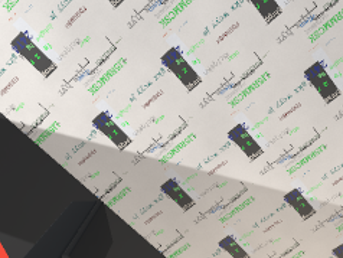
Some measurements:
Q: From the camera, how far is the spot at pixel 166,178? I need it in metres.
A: 0.229
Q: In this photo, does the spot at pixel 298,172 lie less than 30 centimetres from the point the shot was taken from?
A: yes
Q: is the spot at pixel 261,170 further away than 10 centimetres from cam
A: yes
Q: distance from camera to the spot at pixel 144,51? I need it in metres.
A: 0.206
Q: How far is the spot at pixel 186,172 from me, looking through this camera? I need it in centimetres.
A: 22.5
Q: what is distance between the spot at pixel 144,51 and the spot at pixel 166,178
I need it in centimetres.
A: 7.9
